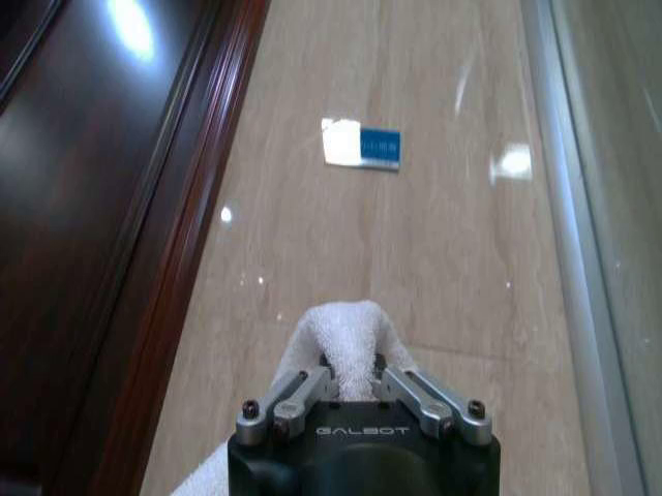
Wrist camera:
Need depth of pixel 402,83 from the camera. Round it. Pixel 402,83 lies at roughly 0.59 meters from the camera.
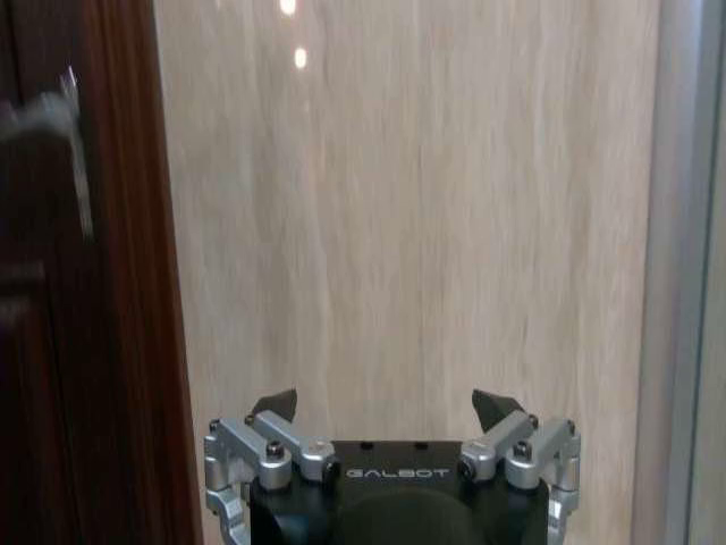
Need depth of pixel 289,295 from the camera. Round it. Pixel 289,295 lies at roughly 0.37 meters from the camera.
